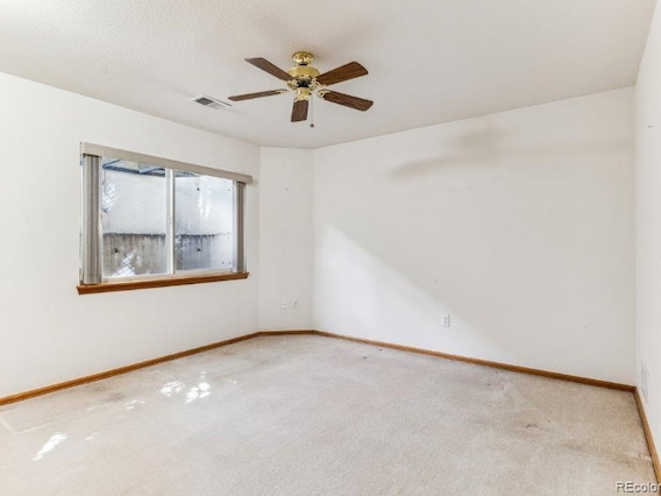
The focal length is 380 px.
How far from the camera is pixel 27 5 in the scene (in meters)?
1.97

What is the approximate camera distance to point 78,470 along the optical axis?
6.36 ft

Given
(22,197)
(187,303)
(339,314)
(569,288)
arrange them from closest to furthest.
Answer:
(22,197)
(569,288)
(187,303)
(339,314)

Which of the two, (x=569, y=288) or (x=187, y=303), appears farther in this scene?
(x=187, y=303)

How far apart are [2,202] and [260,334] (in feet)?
9.81

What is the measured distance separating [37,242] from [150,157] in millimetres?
1251

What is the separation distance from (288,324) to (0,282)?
3.03 metres

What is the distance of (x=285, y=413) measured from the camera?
2.65 metres

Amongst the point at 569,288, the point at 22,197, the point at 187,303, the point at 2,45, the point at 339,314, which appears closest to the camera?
the point at 2,45

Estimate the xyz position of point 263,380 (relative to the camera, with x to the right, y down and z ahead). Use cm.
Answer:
(-59, 115, 330)

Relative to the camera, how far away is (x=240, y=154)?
465 centimetres

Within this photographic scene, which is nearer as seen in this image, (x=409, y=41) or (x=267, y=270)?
(x=409, y=41)

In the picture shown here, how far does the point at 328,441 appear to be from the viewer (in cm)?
229

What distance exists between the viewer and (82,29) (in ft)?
7.22

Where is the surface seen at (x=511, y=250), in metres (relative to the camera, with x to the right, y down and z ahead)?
(1.71, 0.03, 3.68)

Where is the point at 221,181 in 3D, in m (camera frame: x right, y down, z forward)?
(-1.33, -0.81, 4.59)

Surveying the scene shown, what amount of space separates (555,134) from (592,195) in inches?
24.3

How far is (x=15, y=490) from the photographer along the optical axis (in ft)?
5.82

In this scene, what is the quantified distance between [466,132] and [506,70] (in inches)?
43.7

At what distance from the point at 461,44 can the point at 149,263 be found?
3.38 meters

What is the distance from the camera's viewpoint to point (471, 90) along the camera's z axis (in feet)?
10.4

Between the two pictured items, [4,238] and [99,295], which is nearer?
[4,238]

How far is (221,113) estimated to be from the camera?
364cm
